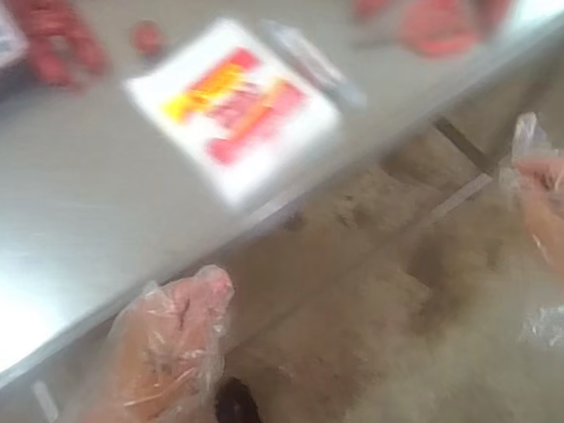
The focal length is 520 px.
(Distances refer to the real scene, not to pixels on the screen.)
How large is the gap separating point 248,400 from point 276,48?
916mm

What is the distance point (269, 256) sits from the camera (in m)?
1.395

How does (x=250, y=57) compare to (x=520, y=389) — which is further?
(x=520, y=389)

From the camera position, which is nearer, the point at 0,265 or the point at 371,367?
the point at 0,265

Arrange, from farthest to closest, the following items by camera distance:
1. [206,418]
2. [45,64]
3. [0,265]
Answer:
[206,418], [45,64], [0,265]

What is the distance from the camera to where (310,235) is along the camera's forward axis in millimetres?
1448

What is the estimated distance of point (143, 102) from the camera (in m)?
0.579

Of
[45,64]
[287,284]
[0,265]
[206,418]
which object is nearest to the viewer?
[0,265]

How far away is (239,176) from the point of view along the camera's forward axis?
568mm

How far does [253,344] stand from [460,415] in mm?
544

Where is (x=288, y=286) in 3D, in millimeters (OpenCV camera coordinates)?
(17, 197, 1360)

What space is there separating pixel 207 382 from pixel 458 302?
1096 mm

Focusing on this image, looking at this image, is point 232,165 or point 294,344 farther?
point 294,344

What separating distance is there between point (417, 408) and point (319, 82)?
97.2 cm

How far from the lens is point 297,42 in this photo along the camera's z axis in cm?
63.9

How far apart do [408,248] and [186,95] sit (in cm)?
95.4

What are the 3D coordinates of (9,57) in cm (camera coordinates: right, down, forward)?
(-31.7, -17.9, 60.5)

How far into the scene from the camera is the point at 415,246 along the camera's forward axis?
140.3 centimetres

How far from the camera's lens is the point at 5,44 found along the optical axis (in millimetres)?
600

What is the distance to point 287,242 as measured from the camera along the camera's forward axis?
1.425m

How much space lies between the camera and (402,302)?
1366mm

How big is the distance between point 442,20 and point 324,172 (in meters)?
0.264

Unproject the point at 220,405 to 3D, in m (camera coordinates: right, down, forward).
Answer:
(-0.150, 0.471, 1.258)
